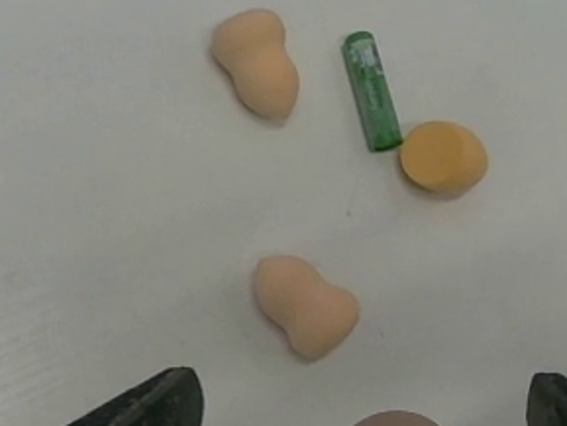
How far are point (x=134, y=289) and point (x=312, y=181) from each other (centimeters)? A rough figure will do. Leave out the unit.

11

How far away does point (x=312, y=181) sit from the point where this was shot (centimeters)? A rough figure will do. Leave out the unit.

42

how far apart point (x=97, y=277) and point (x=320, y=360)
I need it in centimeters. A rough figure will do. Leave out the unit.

12

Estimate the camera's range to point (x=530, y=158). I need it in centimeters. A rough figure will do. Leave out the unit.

49

